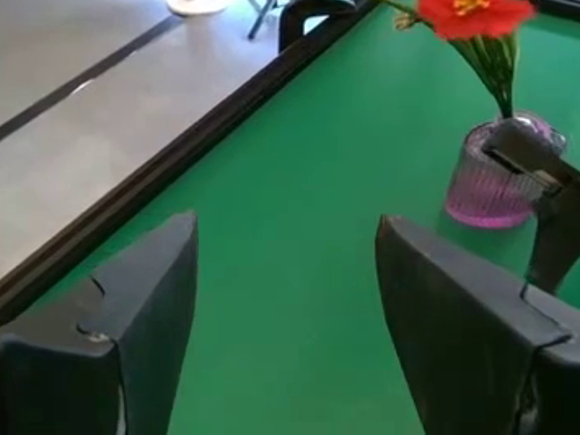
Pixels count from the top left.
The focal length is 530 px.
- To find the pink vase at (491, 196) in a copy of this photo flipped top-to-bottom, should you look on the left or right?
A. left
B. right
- B
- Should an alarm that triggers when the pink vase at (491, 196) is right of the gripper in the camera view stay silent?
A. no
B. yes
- A
